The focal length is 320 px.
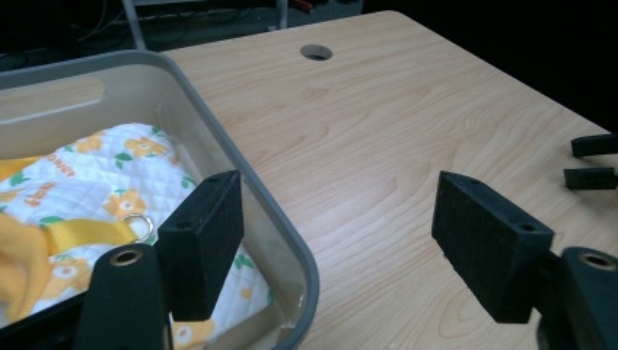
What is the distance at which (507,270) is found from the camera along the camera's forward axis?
2.69 inches

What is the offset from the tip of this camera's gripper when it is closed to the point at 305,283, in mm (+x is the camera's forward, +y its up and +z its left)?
(49, -48, 12)

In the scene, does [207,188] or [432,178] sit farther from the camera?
[432,178]

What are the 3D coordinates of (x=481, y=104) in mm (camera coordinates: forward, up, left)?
(433, 98, -237)

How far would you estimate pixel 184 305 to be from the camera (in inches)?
2.80

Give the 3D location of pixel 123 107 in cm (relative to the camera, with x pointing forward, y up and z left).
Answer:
(28.3, 6.1, 16.7)

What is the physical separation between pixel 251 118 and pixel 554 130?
1.284 feet

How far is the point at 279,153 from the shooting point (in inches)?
12.88

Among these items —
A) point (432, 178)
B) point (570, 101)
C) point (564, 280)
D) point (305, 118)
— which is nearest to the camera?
point (564, 280)

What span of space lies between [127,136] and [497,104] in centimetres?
45.4

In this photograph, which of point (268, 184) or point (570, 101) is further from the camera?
point (570, 101)

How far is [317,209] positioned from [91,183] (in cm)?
17.8

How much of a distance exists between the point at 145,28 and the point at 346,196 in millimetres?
1951

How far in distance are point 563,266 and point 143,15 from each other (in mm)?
2206

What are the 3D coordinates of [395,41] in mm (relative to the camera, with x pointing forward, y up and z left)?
(532, 226, -146)

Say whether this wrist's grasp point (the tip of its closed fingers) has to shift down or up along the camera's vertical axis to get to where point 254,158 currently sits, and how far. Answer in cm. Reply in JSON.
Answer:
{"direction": "up", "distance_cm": 2.5}

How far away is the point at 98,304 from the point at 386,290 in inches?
8.79

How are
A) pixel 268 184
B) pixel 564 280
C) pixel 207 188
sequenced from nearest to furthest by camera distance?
1. pixel 564 280
2. pixel 207 188
3. pixel 268 184

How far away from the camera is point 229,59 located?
0.437m

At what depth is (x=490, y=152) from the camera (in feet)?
1.202

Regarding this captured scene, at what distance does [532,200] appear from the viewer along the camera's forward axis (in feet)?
1.064

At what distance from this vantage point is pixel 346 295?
0.238m

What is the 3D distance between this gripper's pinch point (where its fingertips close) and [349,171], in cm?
21.0

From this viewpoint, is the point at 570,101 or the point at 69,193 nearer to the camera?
the point at 69,193

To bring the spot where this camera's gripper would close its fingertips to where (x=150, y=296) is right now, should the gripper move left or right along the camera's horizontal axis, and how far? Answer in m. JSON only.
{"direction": "left", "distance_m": 0.037}

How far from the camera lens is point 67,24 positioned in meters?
1.395

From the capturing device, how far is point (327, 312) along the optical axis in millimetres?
228
